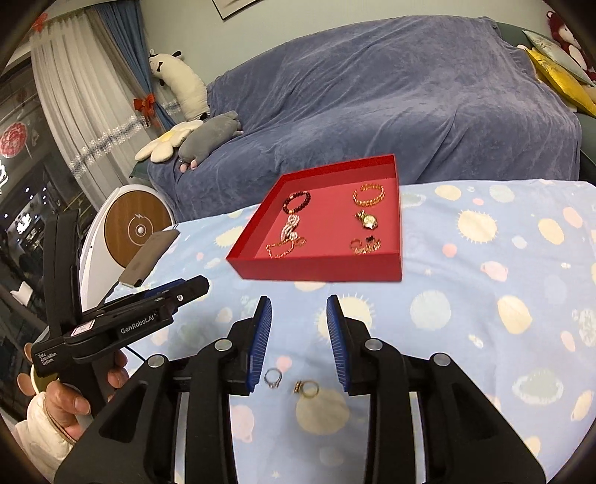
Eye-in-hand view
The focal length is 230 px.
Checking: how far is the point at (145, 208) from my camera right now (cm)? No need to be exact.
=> About 106 centimetres.
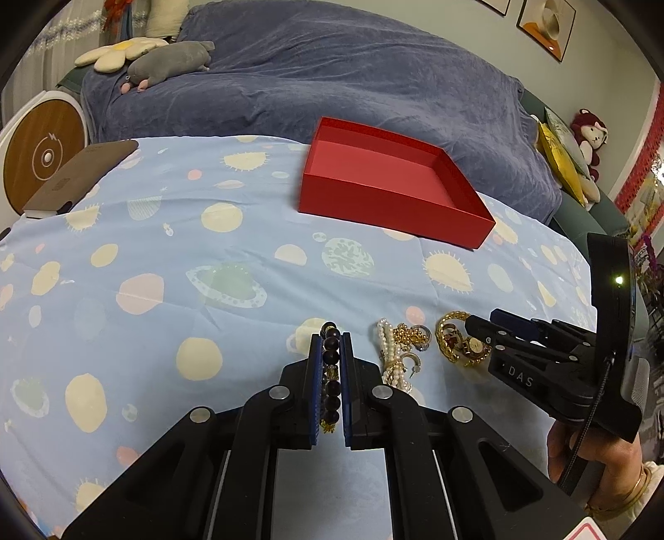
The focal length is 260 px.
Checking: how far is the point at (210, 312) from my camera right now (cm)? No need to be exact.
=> About 18 centimetres.
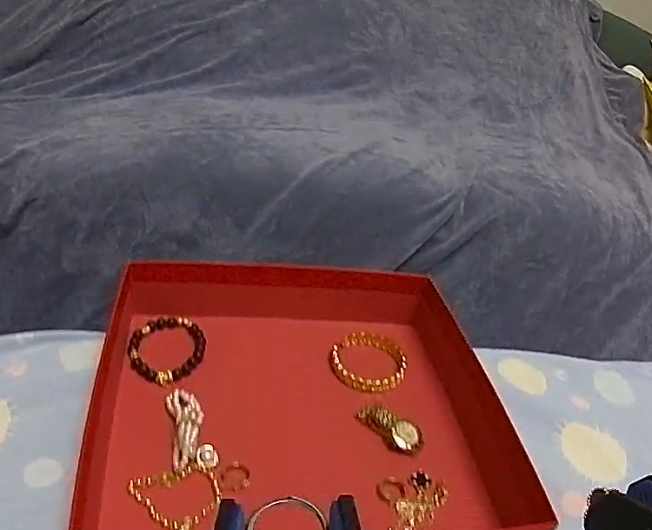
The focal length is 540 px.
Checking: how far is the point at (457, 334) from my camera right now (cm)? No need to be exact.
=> About 37 centimetres.
